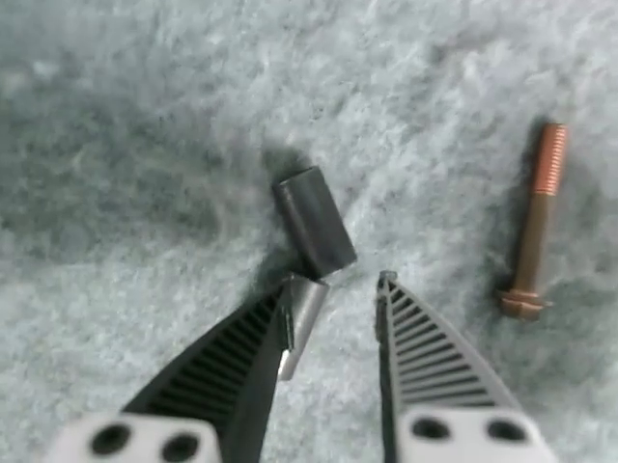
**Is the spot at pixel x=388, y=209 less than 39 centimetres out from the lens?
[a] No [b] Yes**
b

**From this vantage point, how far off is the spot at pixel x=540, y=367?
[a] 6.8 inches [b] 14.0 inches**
a

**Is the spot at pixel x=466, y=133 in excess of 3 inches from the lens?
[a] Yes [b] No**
a

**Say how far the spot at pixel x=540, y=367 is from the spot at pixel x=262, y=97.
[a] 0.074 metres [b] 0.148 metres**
b

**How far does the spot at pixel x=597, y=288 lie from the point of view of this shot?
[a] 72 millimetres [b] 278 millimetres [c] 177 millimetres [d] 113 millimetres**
c

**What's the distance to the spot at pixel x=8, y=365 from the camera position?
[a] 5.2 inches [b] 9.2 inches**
a

